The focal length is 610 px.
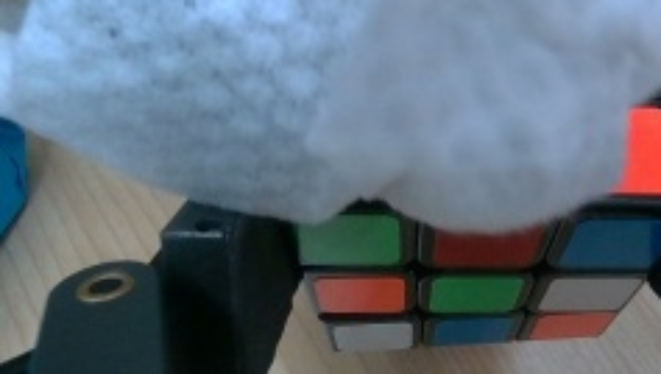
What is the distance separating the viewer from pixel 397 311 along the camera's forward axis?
3.66 inches

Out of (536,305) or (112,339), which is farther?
(536,305)

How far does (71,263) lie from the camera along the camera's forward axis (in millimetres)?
192

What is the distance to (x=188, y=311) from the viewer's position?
6.8 centimetres

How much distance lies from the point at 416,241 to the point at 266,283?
0.019 metres

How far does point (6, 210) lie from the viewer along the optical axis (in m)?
0.195

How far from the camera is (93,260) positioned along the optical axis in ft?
0.627

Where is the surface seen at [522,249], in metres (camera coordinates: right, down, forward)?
(0.025, 0.008, 0.077)

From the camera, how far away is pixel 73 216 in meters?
0.202

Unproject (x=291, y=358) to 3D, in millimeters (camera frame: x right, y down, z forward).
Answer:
(-10, 46, 170)

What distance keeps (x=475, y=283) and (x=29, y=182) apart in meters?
0.172

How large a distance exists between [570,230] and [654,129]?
0.018 metres

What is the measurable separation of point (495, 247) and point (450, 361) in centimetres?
9.7

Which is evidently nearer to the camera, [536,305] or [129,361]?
[129,361]

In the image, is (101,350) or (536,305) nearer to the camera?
(101,350)

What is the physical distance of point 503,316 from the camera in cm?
9.3

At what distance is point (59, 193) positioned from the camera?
0.207m

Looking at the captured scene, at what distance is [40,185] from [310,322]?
0.334 feet

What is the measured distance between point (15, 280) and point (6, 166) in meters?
0.034

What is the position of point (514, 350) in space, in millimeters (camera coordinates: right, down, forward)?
(51, 45, 164)

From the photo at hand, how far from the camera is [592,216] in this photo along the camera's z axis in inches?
2.79
